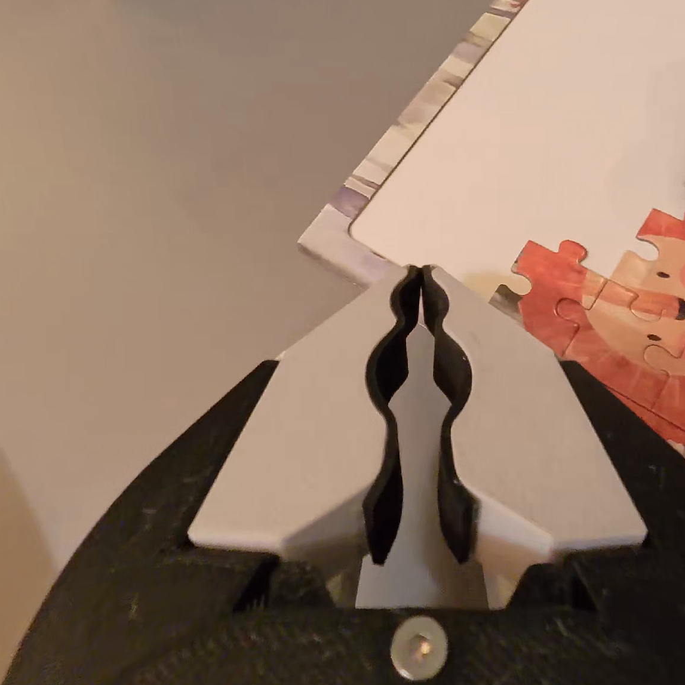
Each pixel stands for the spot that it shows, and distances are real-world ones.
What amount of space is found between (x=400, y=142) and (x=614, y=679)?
18.8cm

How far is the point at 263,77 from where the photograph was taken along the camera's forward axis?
0.223 m

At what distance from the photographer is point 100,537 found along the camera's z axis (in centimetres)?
7.3

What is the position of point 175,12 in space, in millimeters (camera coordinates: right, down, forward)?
(-77, -166, 251)

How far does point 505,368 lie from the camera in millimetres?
90

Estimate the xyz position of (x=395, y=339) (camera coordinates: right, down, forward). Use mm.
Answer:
(13, -1, 102)

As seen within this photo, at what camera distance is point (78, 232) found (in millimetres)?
221

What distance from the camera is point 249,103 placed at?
0.220 metres

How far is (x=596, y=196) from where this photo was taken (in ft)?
0.531

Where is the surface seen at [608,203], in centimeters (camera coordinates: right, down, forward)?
(10.0, -5.2, 16.0)

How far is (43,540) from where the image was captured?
0.182 m

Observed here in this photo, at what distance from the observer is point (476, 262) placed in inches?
6.61

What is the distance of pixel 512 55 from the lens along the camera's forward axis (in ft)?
0.626
